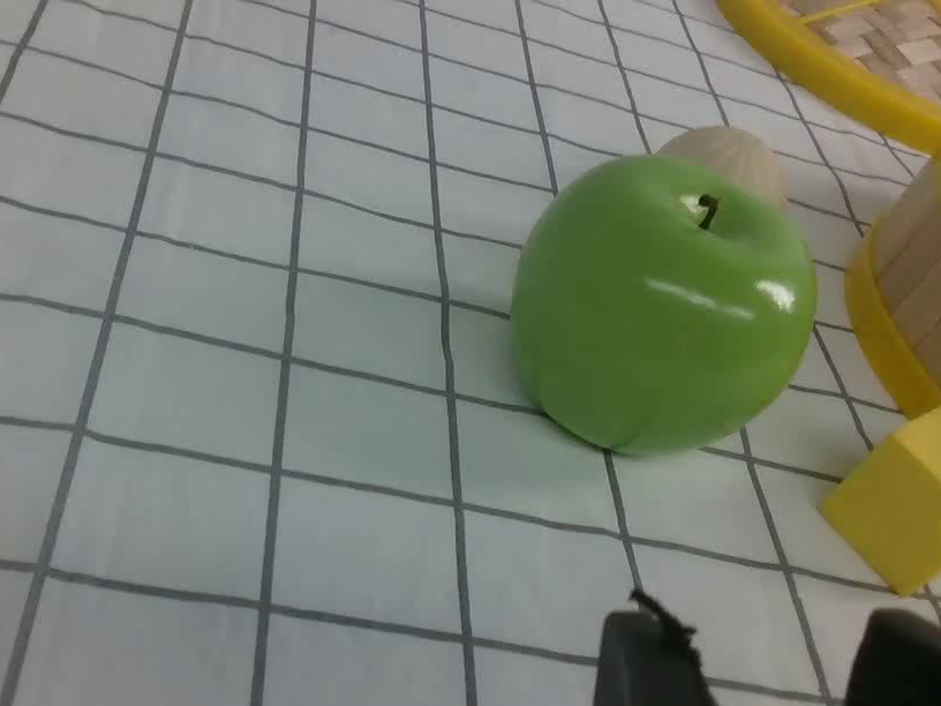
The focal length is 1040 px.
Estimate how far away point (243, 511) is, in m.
0.246
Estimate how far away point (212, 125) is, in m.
0.349
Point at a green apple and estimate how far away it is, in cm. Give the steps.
Location: (664, 286)
Opposite edges: (529, 239), (786, 383)
Apparent span = √((786 − 529)² + (383 − 239)²) = 295 px
Real span ≈ 7.7 cm
Distance from the camera = focal length × real span / apparent span = 1040 × 7.7 / 295 = 27.1 cm
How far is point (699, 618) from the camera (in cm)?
26.7
